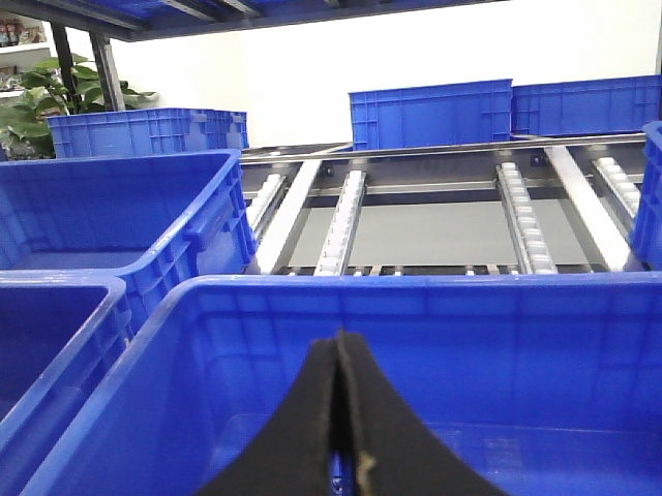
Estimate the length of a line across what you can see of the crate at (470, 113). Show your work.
Real size ≈ 37.4 cm
Edges: (352, 122), (510, 109)
Apparent size = √((510 − 352)² + (122 − 109)²) = 159 px
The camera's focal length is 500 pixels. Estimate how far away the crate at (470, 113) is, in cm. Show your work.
Depth = focal length × real size / apparent size = 500 × 37.4 / 159 = 117.6 cm
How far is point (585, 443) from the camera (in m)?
0.42
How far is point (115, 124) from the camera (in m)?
1.40
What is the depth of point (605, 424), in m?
0.42
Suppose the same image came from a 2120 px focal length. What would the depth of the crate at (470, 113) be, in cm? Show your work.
Depth = focal length × real size / apparent size = 2120 × 37.4 / 159 = 498.7 cm
